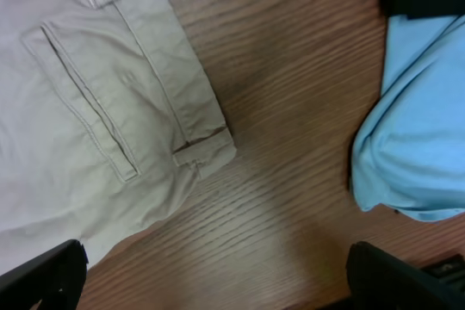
left or right of the gripper, the cloth at pixel (x=87, y=137)?
From what I can see, left.
How far is the cloth at pixel (x=87, y=137) beyond where the jaws currently end, along the gripper axis? No need to be exact.
About 6 in along the axis.
